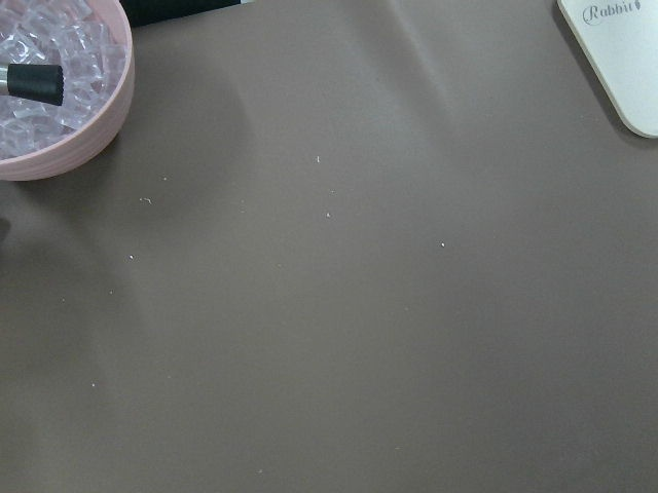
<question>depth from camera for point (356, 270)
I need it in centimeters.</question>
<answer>Approx. 44.4 centimeters</answer>
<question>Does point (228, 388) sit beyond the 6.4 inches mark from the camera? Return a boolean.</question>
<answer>True</answer>
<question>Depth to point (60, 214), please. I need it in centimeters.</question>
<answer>Approx. 42.9 centimeters</answer>
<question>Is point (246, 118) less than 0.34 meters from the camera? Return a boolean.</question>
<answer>False</answer>
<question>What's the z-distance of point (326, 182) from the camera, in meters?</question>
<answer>Approx. 0.467 meters</answer>
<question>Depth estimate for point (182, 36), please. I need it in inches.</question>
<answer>Approx. 19.6 inches</answer>
